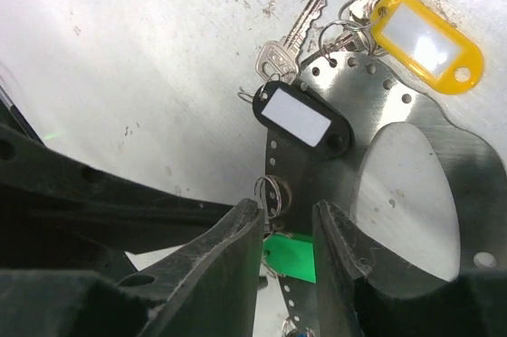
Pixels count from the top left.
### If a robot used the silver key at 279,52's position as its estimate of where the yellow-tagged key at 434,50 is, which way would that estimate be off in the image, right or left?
Left

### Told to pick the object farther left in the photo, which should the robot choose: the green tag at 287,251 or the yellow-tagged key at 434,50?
The green tag

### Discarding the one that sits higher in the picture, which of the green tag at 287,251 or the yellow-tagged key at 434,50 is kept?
The green tag

